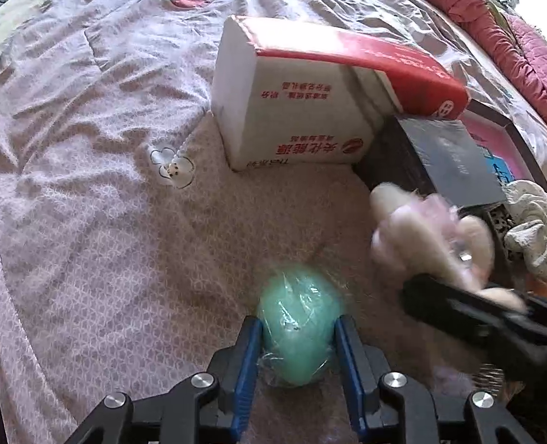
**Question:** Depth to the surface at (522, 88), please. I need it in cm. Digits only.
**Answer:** 59.9

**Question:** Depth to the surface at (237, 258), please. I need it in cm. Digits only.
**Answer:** 15.2

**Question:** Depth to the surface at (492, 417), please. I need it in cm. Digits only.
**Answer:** 4.7

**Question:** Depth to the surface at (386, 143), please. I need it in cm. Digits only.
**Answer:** 17.9

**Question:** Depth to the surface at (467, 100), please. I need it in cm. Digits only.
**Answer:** 18.4

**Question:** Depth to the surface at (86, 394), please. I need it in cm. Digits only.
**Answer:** 9.5

